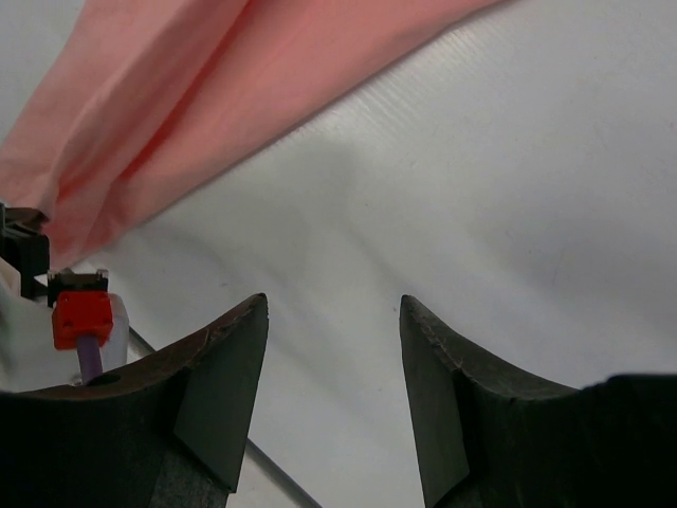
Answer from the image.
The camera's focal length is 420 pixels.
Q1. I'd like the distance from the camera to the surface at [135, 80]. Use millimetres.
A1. 286

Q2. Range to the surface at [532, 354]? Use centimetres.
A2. 26.8

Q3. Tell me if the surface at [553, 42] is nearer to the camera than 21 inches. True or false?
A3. true

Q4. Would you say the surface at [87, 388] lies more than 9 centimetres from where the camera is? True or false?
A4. false

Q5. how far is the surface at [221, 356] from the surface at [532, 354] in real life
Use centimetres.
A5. 23.2

